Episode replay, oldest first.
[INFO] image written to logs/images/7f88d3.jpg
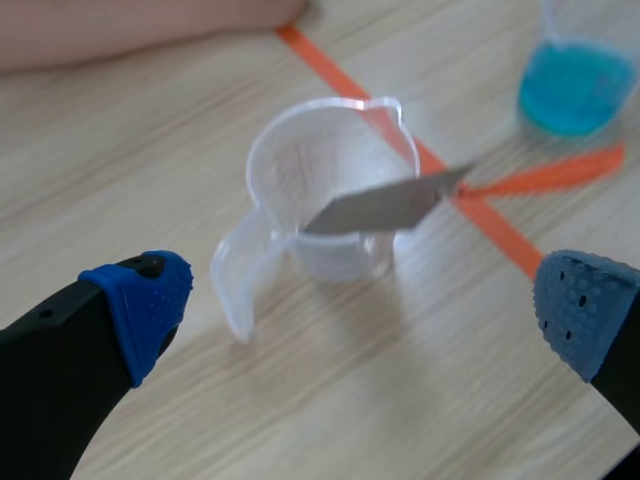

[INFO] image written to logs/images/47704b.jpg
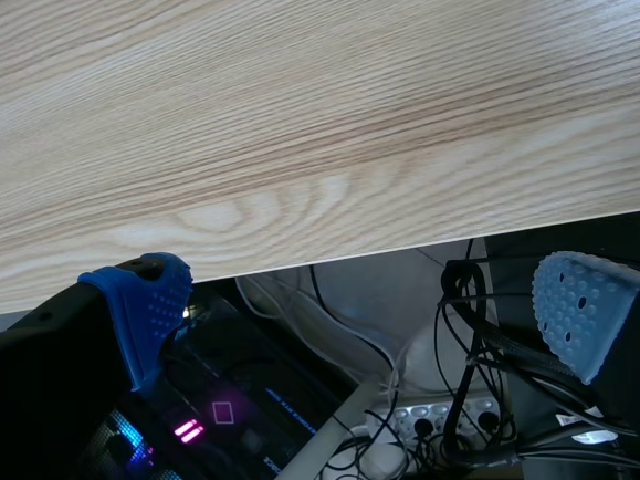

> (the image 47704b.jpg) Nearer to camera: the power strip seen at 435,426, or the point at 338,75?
The point at 338,75.
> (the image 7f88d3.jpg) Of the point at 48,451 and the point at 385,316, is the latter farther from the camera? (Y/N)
Y.
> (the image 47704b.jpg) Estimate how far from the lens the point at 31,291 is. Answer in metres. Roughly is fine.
About 0.25 m.
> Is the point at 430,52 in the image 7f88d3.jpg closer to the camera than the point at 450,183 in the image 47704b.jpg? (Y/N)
N.
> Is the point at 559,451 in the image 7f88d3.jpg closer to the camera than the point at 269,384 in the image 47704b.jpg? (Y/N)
Y.
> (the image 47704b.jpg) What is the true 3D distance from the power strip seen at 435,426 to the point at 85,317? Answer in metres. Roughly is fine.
About 0.94 m.
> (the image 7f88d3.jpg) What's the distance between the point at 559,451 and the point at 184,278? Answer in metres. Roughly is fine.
About 0.23 m.
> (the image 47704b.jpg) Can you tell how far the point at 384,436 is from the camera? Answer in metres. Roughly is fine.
About 0.93 m.
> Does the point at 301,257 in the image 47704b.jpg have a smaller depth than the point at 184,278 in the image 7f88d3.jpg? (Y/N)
N.
